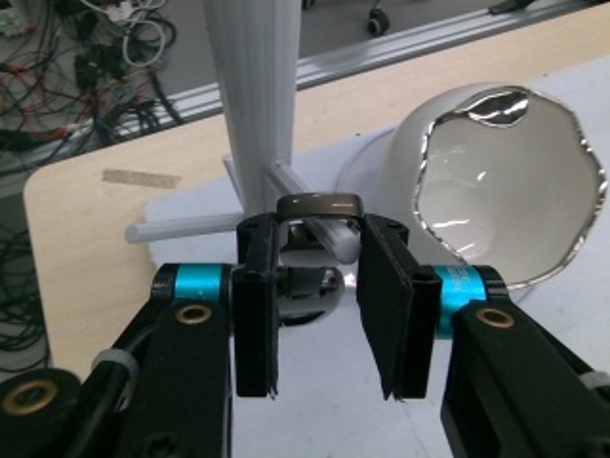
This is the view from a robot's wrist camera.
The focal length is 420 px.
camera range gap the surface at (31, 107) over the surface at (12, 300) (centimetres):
24.0
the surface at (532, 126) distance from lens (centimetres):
27.3
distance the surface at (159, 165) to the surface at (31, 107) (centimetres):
101.6
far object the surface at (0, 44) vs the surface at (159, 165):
surface at (0, 44)
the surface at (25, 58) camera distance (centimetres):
115.2
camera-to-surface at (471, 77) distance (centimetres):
42.4
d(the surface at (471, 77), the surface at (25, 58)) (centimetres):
127.3
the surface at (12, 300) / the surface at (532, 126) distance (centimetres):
100.9
